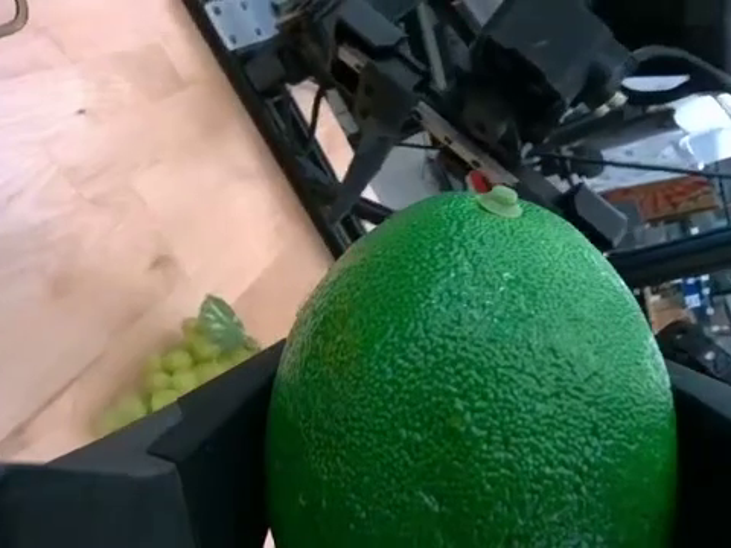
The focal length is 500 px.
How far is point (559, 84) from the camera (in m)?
0.211
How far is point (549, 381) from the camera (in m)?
0.067
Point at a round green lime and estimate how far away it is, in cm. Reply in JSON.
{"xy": [472, 379], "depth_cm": 6.6}
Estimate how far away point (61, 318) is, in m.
0.335
